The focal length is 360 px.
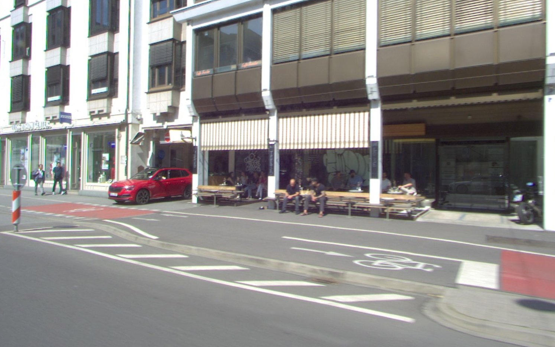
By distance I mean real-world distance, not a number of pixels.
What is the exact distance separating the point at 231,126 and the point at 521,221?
35.1 feet

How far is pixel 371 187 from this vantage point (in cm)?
1203

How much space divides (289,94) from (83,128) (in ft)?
42.9

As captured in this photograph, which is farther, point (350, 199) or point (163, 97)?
point (163, 97)

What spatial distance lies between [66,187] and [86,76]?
6154 mm

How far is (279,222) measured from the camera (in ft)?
34.5

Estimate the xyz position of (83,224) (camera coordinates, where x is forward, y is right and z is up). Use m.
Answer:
(10.09, -5.39, -1.36)

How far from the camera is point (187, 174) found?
17577 mm

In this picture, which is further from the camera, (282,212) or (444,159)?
(444,159)

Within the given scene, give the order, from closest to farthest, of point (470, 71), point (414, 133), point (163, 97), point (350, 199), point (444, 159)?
point (470, 71) < point (350, 199) < point (414, 133) < point (444, 159) < point (163, 97)

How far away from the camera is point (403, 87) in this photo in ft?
36.8

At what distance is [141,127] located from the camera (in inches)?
715

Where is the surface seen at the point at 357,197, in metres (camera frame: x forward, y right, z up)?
(13.22, 2.91, -0.83)

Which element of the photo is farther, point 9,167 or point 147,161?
point 9,167

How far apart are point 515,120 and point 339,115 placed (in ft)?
19.2

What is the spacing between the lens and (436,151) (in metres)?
14.6

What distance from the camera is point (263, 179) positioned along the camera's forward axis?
17.2m

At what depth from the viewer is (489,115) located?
1261 centimetres

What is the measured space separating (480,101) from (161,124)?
13.4 metres

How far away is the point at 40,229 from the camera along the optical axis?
350 inches

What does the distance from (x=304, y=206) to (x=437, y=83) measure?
18.0 ft

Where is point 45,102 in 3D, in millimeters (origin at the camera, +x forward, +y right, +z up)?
(22271, -14357, 4209)

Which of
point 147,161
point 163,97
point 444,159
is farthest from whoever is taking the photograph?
point 147,161
